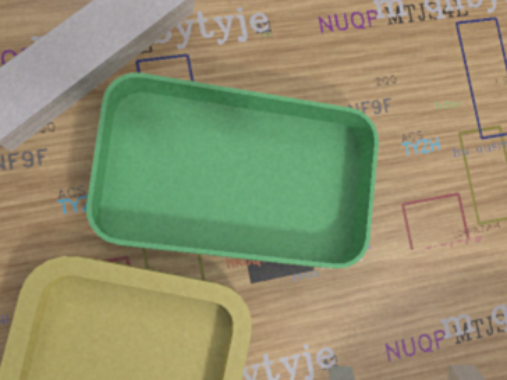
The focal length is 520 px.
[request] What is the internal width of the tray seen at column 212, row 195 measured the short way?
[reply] 7.1 cm
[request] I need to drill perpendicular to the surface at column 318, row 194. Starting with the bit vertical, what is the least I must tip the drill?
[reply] 0 deg
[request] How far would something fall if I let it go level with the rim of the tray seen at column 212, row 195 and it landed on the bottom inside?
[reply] 2.1 cm
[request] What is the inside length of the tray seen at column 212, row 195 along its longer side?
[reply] 12.0 cm
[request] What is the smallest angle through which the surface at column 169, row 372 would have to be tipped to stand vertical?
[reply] 90 deg
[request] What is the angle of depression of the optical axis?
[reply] 80 deg
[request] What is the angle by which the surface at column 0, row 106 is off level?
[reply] 0 deg
